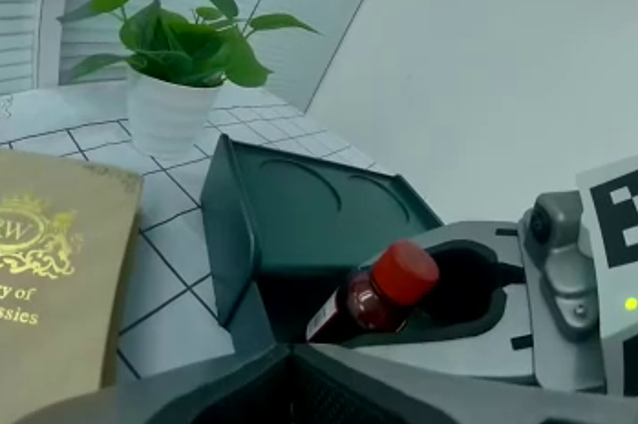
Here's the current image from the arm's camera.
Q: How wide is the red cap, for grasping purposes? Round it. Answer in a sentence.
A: My estimate is 3 centimeters.
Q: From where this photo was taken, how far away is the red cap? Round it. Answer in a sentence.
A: The red cap sits about 13 centimeters away.
